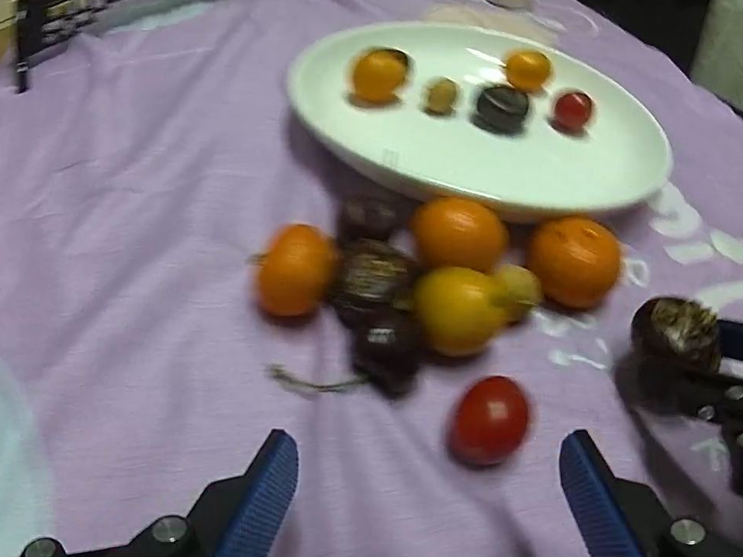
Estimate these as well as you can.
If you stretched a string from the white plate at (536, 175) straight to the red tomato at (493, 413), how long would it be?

6.8 in

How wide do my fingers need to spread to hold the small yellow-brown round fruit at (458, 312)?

1.2 in

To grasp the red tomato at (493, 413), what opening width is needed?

1.0 in

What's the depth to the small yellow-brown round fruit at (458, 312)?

6.8 in

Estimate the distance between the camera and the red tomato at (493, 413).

6.2 in

